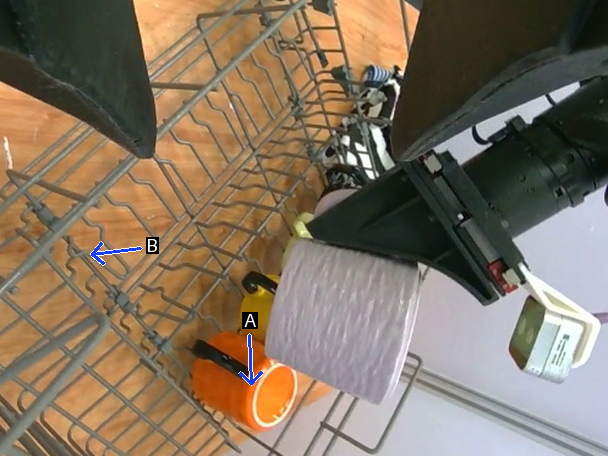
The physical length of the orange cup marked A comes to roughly 5.0 inches.
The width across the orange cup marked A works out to 3.3 inches.
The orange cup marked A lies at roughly 18.8 inches from the camera.
